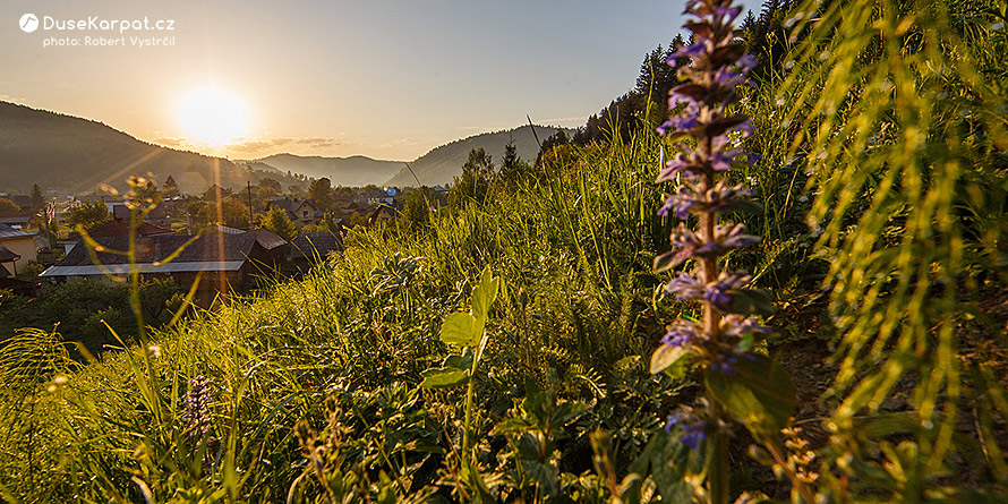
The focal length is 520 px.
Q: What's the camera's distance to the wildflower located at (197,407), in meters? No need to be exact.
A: The z-distance from the camera to the wildflower located at (197,407) is 0.69 meters.
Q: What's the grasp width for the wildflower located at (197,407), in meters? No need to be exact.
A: The wildflower located at (197,407) measures 0.03 meters across.
